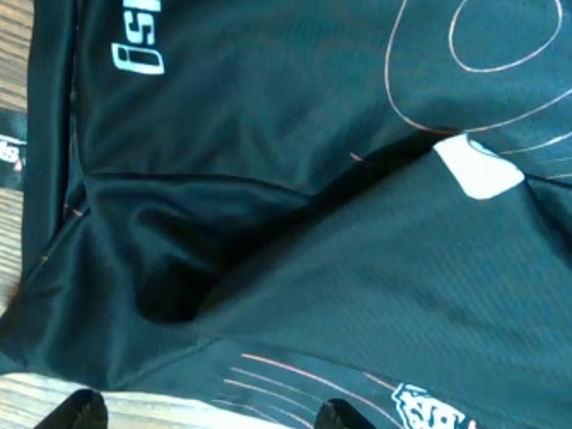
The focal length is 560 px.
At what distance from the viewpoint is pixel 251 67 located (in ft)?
0.521

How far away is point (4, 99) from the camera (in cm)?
17.1

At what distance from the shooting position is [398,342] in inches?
7.46

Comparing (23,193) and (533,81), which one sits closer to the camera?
(533,81)

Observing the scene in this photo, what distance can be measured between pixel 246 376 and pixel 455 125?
0.120 meters

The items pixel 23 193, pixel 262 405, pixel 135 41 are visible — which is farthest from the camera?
pixel 262 405

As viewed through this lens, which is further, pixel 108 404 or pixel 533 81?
pixel 108 404

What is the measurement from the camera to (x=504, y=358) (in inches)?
7.67

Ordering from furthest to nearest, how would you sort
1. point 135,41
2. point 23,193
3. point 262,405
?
1. point 262,405
2. point 23,193
3. point 135,41

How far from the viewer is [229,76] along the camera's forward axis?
0.160m

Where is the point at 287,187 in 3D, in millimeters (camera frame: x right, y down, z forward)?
(0, -9, 177)

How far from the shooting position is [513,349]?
0.634 ft

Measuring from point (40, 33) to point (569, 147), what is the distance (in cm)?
15.8

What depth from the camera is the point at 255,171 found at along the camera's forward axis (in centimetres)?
17.4

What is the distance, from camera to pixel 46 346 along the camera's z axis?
7.92 inches

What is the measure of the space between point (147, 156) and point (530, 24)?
11.3cm

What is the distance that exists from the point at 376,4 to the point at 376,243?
2.76 inches

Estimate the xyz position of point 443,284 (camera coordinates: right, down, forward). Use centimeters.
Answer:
(4.9, 2.2, 18.4)

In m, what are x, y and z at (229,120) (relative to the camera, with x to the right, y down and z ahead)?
(-0.017, -0.028, 0.166)

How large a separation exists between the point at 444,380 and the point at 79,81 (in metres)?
0.156

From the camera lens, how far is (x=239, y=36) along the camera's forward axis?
0.156 meters

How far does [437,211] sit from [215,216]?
0.228ft
